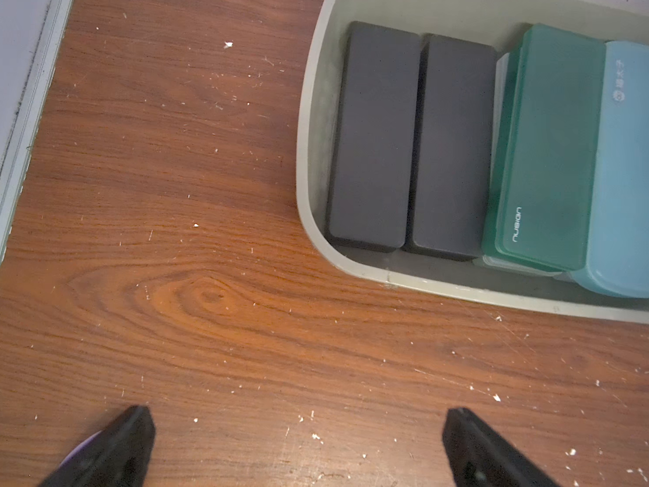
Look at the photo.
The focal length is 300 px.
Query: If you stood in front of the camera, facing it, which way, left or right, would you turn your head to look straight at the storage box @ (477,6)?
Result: Left.
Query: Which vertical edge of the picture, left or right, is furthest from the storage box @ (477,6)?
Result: Left.
